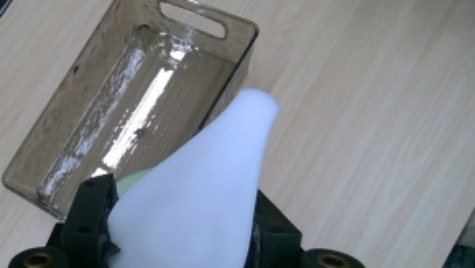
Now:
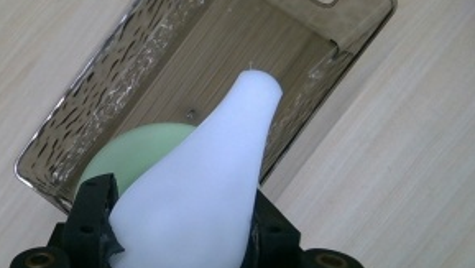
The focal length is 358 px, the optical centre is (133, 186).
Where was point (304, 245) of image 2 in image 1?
hidden
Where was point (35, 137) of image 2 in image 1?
[15, 156]
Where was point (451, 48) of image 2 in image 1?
[331, 56]
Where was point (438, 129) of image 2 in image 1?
[334, 116]
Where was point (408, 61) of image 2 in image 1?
[301, 70]
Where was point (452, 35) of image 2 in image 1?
[330, 47]
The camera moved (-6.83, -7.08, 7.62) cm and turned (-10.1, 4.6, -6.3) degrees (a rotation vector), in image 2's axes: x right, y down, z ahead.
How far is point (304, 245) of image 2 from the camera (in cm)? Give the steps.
In image 1: hidden, so can't triangulate
Depth ≈ 31.6 cm
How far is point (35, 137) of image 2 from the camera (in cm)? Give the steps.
In image 1: (15, 156)
Lens distortion: small
Corrected for the turn = (15, 156) rotated by (10.1, -4.6, 6.3) degrees = (-15, 73)
Parallax in y = 73 - 137 = -64 px
Pixels from centre = 73 - 186 = -113 px
Depth = (focal length * move down - pixels from centre * move ahead) / parallax = (358 * (-7.08) - (-113) * 7.62) / (-64) = (-2534.64 - (-861.06)) / (-64) = -1673.58 / (-64) = 26.1 cm
